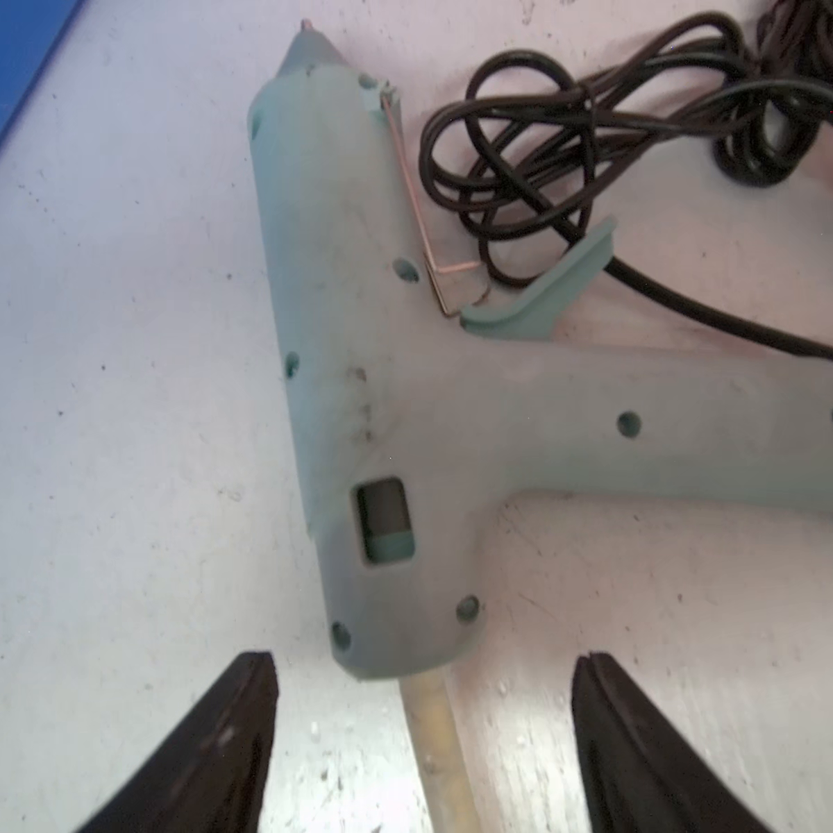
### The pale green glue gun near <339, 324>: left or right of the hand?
Left.

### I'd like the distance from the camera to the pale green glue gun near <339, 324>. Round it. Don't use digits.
Eleven centimetres.

